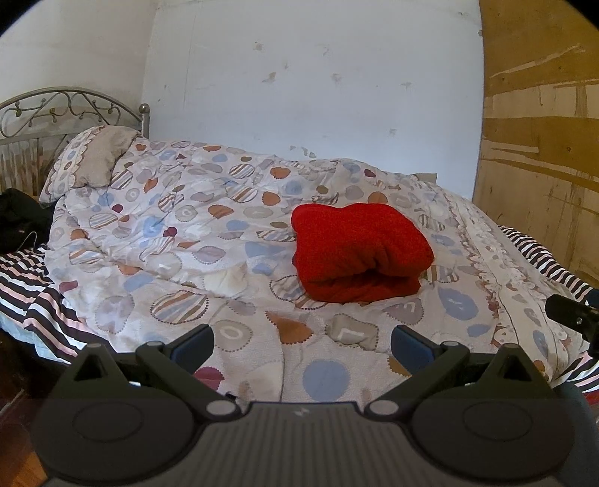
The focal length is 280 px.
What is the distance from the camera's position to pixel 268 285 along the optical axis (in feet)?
1.235

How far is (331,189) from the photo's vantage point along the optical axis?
780 millimetres

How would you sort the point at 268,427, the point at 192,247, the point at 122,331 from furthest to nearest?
the point at 192,247 > the point at 122,331 > the point at 268,427

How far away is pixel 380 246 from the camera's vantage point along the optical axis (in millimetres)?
342

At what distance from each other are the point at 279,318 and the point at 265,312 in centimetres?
2.0

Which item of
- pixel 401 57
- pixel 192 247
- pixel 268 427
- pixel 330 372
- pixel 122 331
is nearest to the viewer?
pixel 268 427

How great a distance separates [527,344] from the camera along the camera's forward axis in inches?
9.23

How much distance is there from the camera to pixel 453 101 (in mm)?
1325

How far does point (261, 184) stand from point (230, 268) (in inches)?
15.83

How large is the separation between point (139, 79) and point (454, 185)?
225.9 centimetres

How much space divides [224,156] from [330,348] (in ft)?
2.531

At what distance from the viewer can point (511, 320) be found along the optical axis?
10.99 inches

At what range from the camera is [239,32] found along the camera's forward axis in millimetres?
1305

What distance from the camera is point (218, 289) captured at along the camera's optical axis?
371mm

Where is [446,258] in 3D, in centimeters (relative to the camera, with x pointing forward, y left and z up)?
(50.4, -28.9, -0.1)

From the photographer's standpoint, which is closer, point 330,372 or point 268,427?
point 268,427

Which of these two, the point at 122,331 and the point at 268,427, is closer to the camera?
the point at 268,427

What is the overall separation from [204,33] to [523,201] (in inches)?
83.91

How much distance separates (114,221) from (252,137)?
1.203 meters

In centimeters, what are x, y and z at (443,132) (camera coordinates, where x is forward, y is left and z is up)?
(141.5, -86.3, 77.2)

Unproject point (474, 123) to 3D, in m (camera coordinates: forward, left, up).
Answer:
(1.349, -1.088, 0.852)

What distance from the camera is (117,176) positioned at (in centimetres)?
70.0

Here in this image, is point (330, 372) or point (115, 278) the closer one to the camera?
point (330, 372)
